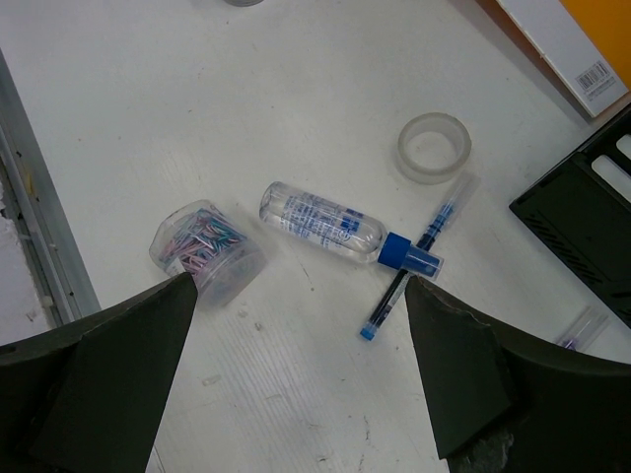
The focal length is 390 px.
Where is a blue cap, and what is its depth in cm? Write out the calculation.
Pixel: (395, 248)
Endpoints: (388, 265), (400, 236)
Apparent size = sqrt((400 - 388)^2 + (265 - 236)^2) = 31 px
True size ≈ 2.1 cm
Depth = focal length * true size / apparent size = 390 * 2.1 / 31 = 26.4 cm
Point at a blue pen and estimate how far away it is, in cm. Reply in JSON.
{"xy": [465, 184], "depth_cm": 28.5}
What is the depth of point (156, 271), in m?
0.303
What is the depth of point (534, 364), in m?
0.069
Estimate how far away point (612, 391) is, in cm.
4.8
